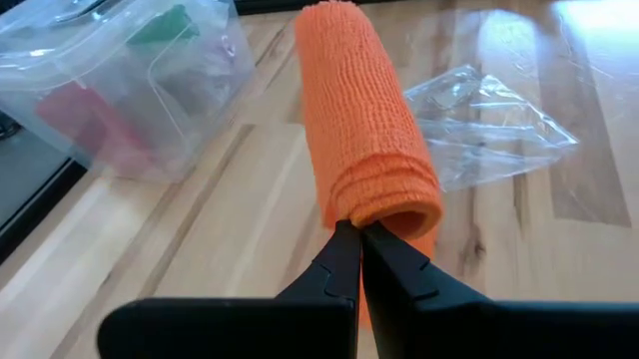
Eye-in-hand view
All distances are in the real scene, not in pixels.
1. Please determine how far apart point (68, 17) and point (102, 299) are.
about 25.5 centimetres
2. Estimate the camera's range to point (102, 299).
about 28.0 centimetres
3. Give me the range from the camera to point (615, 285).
about 20.0 centimetres
